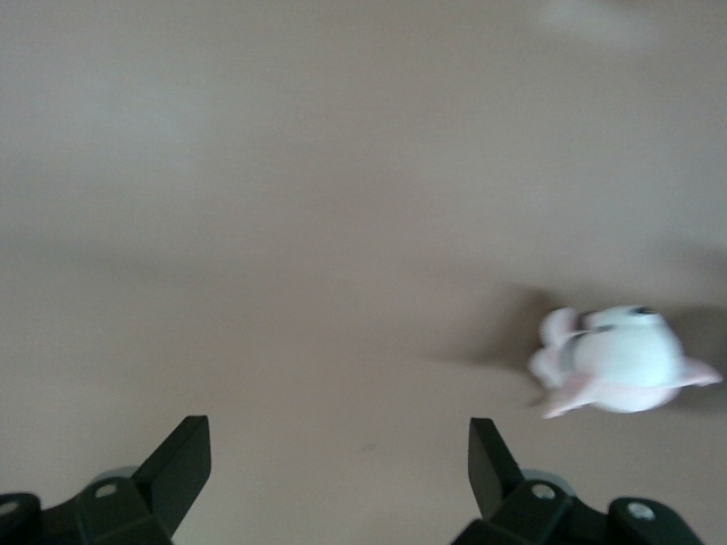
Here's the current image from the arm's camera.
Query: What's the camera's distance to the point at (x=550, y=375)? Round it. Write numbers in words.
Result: fifty-six centimetres
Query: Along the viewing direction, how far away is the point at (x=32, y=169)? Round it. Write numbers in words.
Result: fifty-one centimetres
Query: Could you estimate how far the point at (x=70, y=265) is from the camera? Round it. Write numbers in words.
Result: fifty-three centimetres
